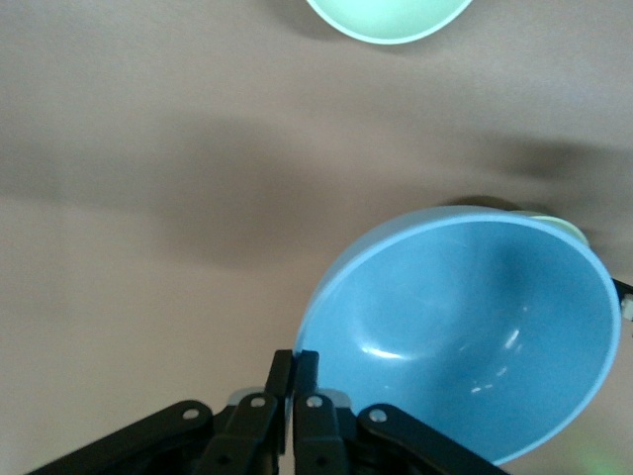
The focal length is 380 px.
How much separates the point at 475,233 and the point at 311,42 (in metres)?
0.205

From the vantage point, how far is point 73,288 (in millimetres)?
375

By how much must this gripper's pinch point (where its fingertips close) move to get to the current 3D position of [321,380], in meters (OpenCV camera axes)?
(0.011, 0.004, 0.019)

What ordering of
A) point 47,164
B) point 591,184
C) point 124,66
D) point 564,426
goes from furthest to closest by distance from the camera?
point 591,184, point 47,164, point 124,66, point 564,426

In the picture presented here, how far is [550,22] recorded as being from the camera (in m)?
0.298

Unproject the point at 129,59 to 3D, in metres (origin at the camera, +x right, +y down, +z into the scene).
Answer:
(-0.145, -0.138, 0.289)

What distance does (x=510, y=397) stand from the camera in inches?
7.38

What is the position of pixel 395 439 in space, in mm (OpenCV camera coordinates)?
(20, 52, 99)

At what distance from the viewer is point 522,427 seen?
179mm

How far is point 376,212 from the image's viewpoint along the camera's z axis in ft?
1.185

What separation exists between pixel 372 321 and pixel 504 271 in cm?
6.9

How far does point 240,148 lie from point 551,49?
266 mm

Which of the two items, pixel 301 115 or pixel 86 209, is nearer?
pixel 301 115

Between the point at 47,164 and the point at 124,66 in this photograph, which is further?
the point at 47,164

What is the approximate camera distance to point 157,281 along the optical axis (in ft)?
1.242

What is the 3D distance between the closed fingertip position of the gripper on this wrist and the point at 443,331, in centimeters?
8.7

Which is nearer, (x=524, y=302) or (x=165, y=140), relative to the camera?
(x=524, y=302)

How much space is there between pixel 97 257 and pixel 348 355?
0.929 ft

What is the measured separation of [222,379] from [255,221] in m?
0.207

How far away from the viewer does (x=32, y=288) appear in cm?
37.2

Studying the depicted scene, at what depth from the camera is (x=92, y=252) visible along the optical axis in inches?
14.11

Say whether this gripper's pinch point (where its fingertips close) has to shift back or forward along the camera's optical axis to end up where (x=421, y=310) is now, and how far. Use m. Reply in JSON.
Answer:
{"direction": "forward", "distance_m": 0.035}

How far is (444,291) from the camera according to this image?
195mm

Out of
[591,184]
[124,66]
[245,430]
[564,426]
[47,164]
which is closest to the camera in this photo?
[245,430]

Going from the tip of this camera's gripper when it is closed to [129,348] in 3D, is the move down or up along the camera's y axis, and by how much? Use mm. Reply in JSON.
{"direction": "down", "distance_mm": 54}

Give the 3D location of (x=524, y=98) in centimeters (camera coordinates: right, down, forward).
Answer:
(17.4, -12.2, 32.3)
